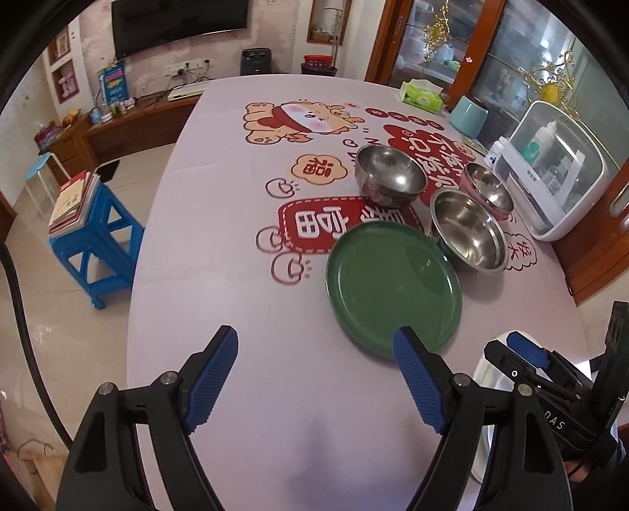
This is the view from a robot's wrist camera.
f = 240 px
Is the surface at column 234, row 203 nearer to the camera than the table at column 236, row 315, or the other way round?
the table at column 236, row 315
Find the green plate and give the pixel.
column 393, row 283
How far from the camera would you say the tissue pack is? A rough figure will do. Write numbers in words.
fifty-nine centimetres
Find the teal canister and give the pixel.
column 468, row 116
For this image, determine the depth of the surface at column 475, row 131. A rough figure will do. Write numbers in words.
fifty-seven centimetres
